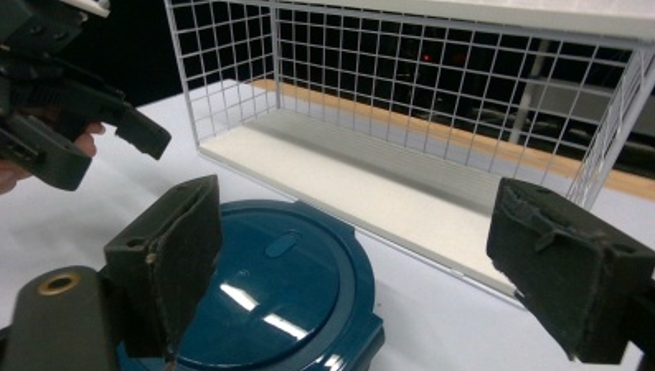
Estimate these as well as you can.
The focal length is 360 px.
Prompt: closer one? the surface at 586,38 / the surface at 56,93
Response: surface at 586,38

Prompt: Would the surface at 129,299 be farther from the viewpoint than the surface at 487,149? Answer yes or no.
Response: no

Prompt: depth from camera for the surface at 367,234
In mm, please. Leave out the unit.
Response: 333

